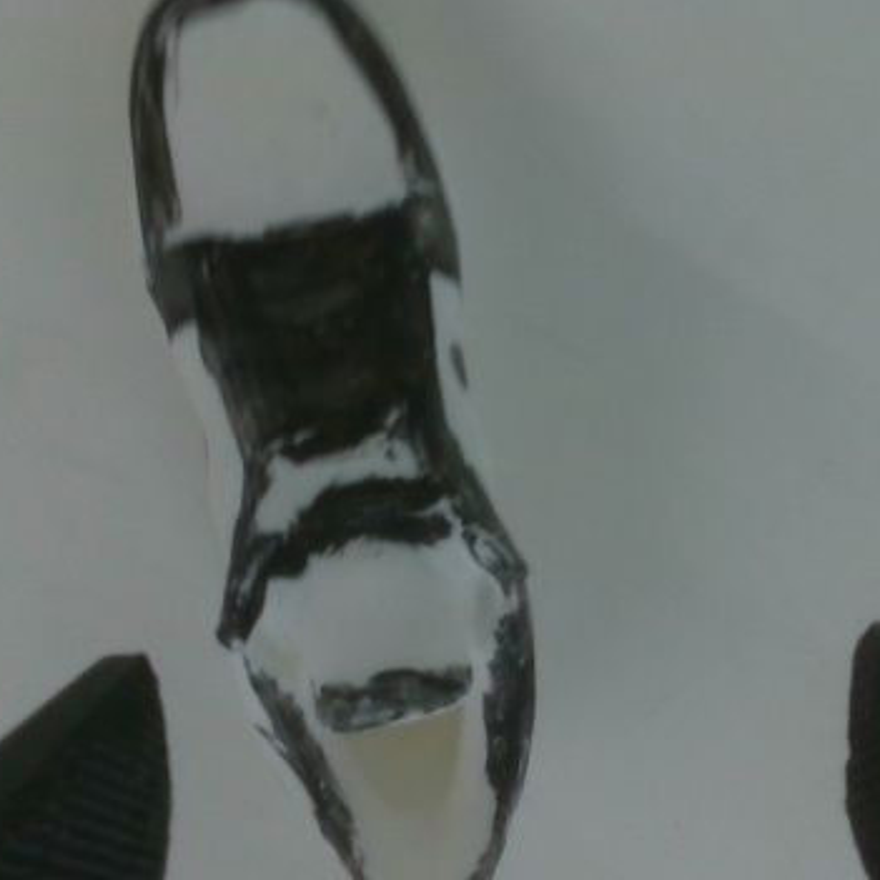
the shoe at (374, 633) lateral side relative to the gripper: Left.
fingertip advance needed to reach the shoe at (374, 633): 0.038 meters.
